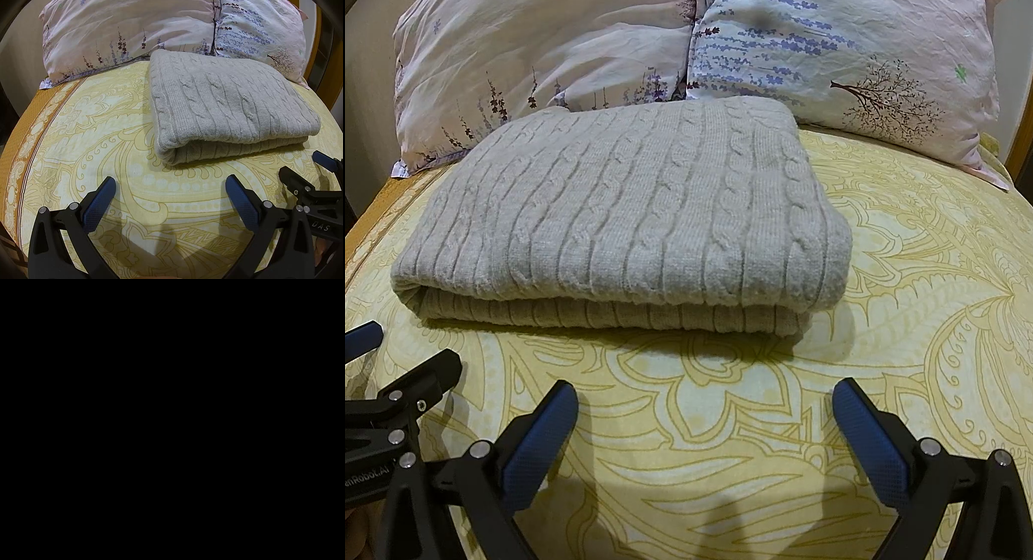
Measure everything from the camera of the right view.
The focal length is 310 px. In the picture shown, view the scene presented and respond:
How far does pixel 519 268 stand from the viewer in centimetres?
11.4

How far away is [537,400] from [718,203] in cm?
11.9

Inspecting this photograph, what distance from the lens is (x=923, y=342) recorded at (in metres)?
0.12

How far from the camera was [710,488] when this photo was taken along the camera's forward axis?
0.10 metres

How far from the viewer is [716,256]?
101 mm

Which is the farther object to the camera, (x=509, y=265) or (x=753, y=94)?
(x=753, y=94)

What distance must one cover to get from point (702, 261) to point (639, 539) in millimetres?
111

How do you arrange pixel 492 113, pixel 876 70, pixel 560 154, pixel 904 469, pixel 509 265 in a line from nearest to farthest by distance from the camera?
pixel 904 469
pixel 509 265
pixel 560 154
pixel 876 70
pixel 492 113

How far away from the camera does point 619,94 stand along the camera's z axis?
0.948 feet

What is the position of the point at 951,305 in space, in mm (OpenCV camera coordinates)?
(156, 13, 132)

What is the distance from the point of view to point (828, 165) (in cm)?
23.2

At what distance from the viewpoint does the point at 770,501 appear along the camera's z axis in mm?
91

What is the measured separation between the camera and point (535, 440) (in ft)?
0.25

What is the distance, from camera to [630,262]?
0.11 meters

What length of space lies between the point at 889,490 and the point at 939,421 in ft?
0.24

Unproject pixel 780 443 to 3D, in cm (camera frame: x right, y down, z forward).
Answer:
(3.6, 6.6, 10.7)

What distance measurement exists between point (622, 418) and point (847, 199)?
0.659 feet

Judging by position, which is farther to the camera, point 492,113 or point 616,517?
point 492,113

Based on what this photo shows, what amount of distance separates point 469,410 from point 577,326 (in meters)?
0.08

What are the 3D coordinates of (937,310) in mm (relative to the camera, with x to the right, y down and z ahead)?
(142, 15, 131)

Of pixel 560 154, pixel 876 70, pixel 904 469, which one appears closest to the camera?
pixel 904 469

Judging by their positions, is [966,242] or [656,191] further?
[966,242]

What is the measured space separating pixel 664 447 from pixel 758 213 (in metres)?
0.10
